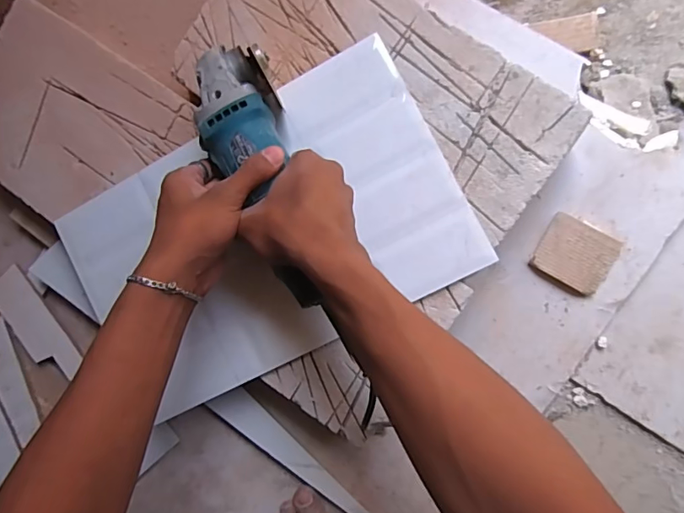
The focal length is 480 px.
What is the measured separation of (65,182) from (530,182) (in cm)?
48.7

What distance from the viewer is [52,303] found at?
1.931ft

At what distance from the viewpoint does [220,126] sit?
408mm

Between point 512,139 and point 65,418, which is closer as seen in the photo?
point 65,418

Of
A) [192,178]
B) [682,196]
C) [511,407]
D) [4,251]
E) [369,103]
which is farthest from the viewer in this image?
[4,251]

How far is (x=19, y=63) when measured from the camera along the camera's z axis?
513 mm

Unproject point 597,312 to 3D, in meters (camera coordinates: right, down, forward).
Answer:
(0.270, 0.059, 0.526)

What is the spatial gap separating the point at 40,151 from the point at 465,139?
461 millimetres

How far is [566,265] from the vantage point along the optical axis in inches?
20.54

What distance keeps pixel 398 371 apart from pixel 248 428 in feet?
1.061

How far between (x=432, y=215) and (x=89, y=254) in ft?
1.200

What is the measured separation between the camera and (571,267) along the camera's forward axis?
0.522 m

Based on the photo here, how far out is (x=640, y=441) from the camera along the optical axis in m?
0.537

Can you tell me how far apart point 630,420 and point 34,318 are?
70.7cm

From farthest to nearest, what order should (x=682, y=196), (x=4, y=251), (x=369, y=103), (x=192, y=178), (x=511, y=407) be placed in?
(x=4, y=251), (x=682, y=196), (x=369, y=103), (x=192, y=178), (x=511, y=407)

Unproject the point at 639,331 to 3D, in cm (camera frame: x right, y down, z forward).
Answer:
(31.6, 8.0, 53.2)

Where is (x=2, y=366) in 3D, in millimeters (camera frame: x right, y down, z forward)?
(-432, 140, 581)

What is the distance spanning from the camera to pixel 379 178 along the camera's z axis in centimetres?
46.8

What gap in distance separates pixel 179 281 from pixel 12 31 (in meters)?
0.398

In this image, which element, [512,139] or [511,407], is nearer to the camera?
[511,407]

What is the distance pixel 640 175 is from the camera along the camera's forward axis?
0.526m

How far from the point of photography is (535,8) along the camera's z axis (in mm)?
667
